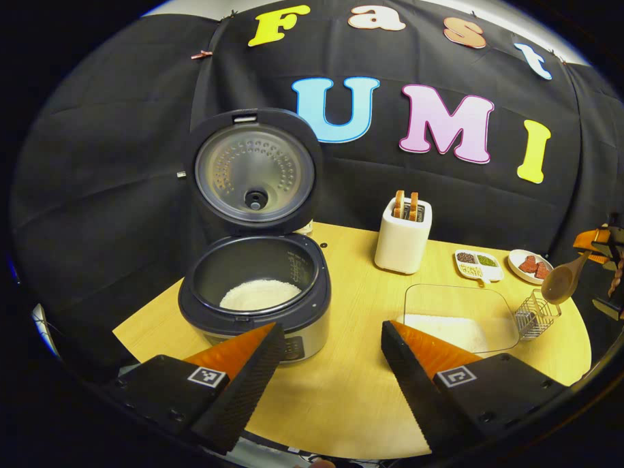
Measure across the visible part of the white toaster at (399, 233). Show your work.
Physical span ≈ 12.1 cm
Endpoints: (379, 229), (427, 240)
Span in pixels = √((427 - 379)² + (240 - 229)²) = 49 px
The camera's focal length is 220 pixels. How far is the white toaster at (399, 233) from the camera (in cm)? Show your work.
Depth = focal length · physical span / span in pixels = 220 · 12.1 / 49 = 54.3 cm
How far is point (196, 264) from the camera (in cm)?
30.4
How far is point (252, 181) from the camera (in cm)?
35.9
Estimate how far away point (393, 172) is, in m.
0.742
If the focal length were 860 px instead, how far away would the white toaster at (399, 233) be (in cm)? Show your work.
Depth = focal length · physical span / span in pixels = 860 · 12.1 / 49 = 212.4 cm
